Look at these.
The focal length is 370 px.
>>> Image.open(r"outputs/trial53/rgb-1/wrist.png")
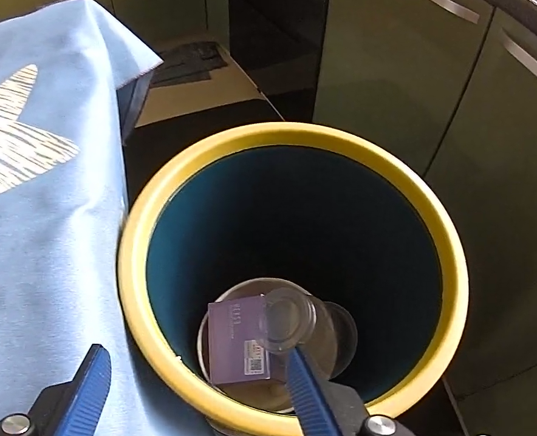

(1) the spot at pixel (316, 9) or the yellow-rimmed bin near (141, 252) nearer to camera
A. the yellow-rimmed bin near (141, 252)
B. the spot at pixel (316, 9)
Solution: A.
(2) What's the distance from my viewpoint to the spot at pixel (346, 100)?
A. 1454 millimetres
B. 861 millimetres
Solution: B.
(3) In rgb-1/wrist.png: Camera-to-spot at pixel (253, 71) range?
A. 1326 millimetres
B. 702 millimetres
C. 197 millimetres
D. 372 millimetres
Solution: A.
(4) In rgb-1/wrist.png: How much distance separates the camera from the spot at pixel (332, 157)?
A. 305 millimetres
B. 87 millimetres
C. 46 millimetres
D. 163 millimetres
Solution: A.
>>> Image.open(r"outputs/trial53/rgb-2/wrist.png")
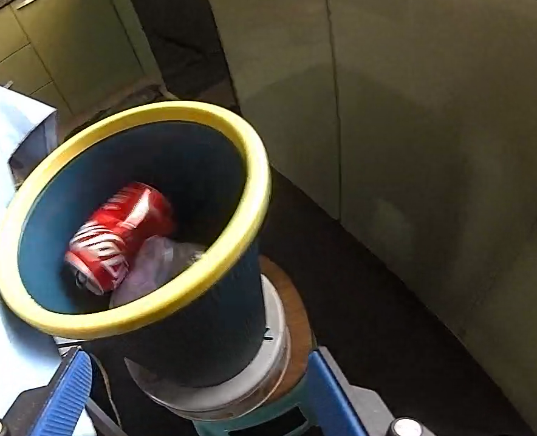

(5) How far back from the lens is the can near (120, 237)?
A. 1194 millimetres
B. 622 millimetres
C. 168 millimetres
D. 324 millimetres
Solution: D.
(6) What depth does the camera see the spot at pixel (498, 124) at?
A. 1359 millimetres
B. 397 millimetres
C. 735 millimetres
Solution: B.
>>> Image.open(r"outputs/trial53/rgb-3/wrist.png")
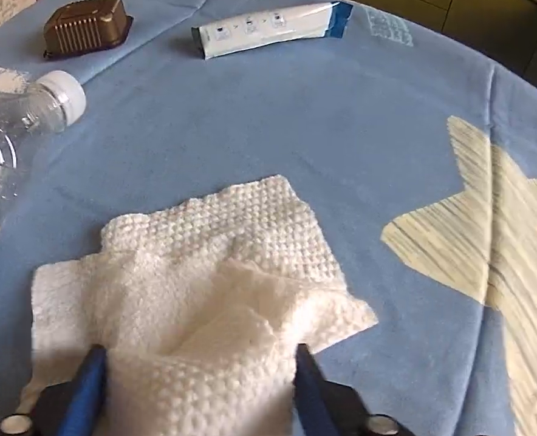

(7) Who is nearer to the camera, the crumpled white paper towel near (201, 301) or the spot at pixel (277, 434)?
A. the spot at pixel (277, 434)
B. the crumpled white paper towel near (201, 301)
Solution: A.
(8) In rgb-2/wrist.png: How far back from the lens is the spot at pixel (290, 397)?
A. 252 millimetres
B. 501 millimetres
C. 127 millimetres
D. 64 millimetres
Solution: B.
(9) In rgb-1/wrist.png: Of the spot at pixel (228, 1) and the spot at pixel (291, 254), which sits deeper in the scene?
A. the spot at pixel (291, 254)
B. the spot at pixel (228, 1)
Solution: B.
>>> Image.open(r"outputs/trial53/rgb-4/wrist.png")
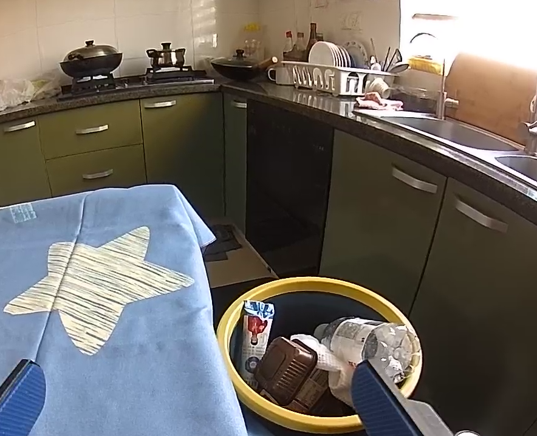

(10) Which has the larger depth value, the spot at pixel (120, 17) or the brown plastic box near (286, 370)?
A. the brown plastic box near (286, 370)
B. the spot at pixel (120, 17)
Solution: B.
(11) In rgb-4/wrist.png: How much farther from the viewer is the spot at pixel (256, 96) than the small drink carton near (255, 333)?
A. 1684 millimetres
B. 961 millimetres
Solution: B.
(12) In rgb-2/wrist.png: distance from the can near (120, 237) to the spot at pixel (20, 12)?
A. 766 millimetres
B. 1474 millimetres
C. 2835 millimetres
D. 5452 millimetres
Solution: B.
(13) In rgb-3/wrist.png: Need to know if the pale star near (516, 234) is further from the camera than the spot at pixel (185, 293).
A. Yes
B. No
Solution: A.
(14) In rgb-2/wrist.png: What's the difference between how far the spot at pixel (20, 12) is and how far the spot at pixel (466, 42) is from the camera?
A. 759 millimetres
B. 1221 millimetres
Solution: A.
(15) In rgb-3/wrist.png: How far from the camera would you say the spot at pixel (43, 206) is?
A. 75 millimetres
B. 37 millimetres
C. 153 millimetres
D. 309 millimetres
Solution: C.
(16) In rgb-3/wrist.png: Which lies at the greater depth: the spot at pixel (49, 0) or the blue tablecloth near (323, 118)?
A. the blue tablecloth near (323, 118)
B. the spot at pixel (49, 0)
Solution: B.
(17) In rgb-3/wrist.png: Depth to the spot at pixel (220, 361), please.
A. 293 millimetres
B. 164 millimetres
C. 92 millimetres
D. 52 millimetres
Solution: C.
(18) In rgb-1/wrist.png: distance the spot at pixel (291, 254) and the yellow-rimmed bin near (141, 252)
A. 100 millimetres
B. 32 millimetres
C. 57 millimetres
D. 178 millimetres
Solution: D.
